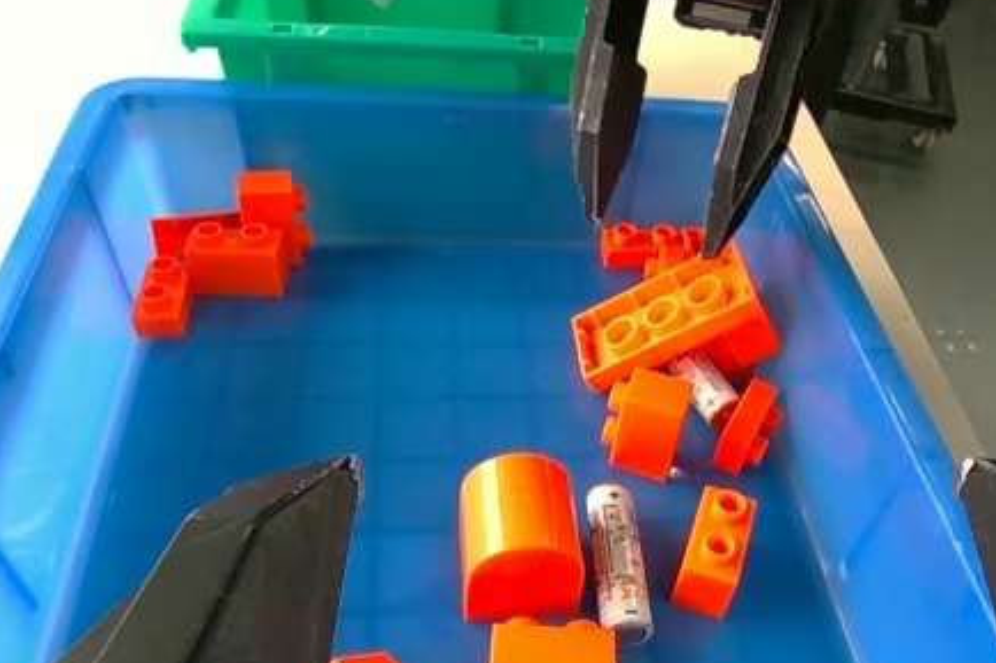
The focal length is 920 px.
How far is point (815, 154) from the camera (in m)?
0.429
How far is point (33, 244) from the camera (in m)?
0.230
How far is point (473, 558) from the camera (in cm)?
21.9
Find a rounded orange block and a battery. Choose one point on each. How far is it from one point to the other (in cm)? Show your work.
Rounded orange block: pixel (517, 508), depth: about 22.2 cm
Battery: pixel (623, 602), depth: about 22.9 cm
Offset in the image plane: about 3.5 cm
Depth offset = 22.9 - 22.2 = 0.7 cm
Total distance = sqrt(offset in the image plane^2 + depth offset^2) = sqrt(3.5^2 + 0.7^2) = 3.6 cm
